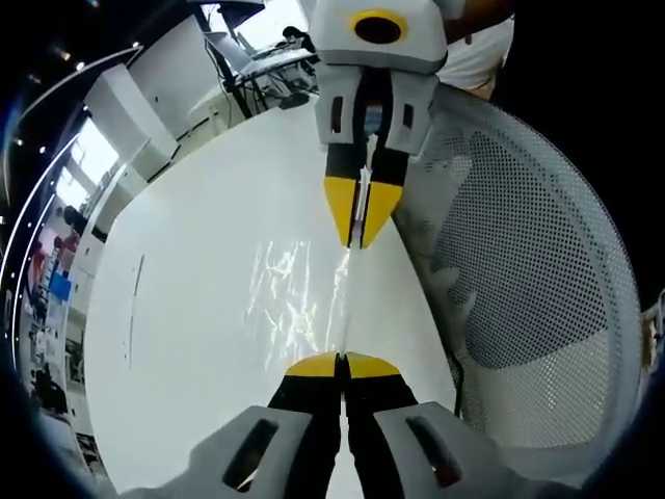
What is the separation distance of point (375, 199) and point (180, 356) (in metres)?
0.37

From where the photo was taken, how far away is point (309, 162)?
15.37 inches

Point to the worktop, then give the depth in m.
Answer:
(188, 260), 0.351 m

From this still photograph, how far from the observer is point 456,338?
0.21m

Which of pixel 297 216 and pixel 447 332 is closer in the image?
pixel 447 332

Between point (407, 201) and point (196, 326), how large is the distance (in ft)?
1.19

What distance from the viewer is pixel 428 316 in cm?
21.5

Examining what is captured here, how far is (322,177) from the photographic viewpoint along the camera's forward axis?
359mm

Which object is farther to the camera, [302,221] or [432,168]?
[302,221]

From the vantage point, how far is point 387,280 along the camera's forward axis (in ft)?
0.81

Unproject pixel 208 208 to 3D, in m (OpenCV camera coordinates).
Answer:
(-0.285, -0.092, 0.413)

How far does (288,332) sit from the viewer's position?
9.62 inches

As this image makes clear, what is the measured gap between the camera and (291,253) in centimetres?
29.8

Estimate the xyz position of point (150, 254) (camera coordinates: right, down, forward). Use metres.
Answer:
(-0.488, 0.009, 0.412)

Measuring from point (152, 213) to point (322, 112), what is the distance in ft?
2.37

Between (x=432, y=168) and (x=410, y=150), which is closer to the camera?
(x=410, y=150)

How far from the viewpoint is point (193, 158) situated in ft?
2.02

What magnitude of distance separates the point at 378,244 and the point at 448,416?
231mm
